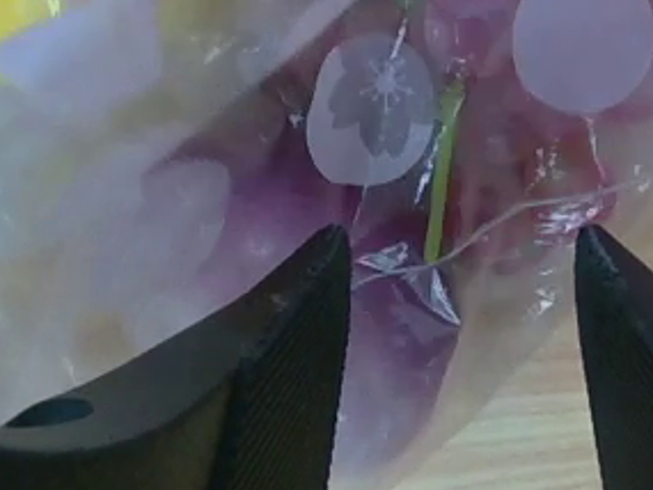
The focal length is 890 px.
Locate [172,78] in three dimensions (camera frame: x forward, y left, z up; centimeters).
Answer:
(15.9, 2.6, 2.9)

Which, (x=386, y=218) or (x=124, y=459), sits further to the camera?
(x=386, y=218)

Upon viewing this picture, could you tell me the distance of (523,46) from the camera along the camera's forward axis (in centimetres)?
14.4

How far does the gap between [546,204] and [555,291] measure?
0.024 m

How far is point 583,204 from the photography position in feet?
0.522

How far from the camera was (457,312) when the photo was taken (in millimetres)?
165

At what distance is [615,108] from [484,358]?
0.059 metres

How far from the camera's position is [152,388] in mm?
84

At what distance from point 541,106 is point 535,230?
0.082ft

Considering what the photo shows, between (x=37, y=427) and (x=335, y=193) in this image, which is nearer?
(x=37, y=427)

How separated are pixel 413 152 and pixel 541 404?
0.087 metres

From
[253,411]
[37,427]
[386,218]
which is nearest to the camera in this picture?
[37,427]

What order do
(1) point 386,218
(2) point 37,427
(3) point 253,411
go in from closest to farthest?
(2) point 37,427 < (3) point 253,411 < (1) point 386,218

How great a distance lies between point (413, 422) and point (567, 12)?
0.083 metres

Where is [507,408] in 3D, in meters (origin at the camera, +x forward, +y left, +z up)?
(0.217, -0.044, -0.039)

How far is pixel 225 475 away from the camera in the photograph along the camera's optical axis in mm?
75

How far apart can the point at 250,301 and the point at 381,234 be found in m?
0.053

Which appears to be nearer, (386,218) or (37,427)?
(37,427)

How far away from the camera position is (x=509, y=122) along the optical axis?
151 millimetres

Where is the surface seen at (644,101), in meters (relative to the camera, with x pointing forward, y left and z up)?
(0.149, -0.056, 0.025)

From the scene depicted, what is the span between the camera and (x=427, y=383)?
0.563 ft

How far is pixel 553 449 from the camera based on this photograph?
8.45 inches

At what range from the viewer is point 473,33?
0.148 m
